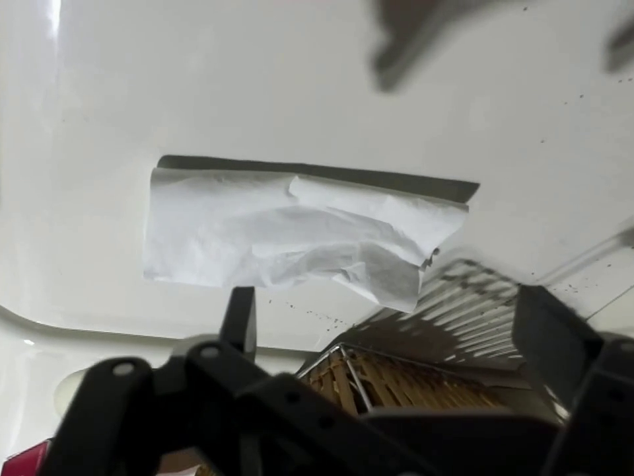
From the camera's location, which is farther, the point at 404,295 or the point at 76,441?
the point at 404,295

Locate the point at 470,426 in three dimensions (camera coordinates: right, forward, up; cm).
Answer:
(2.9, 9.2, -3.6)

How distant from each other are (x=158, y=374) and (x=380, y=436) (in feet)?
0.189

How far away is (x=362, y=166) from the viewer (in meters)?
0.253

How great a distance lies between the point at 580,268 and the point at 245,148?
26.5 cm

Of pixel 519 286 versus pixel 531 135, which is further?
pixel 519 286

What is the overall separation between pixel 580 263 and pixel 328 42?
25.9cm

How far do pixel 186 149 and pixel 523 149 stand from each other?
174 millimetres

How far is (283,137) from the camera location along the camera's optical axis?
9.13 inches

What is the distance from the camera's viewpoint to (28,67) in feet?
0.626

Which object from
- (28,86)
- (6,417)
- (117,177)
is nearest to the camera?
(28,86)

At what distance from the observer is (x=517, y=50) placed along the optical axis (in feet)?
0.706

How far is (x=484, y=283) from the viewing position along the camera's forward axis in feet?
1.164

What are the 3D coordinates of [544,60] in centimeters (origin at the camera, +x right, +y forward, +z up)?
(10.1, 22.1, 7.9)

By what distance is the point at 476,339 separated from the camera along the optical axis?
1.370 feet

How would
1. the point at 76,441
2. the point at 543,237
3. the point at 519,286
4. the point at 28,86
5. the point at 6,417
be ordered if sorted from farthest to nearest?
the point at 6,417 > the point at 519,286 > the point at 543,237 > the point at 28,86 > the point at 76,441

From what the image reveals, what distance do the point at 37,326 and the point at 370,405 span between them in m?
0.233

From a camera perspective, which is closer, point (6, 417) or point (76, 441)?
point (76, 441)

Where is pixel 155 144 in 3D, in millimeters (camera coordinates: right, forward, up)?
(-76, 225, 44)

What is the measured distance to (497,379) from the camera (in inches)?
18.69

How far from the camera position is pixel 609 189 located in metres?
0.297

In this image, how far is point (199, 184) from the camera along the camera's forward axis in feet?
0.808

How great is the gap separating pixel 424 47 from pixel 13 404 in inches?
16.40
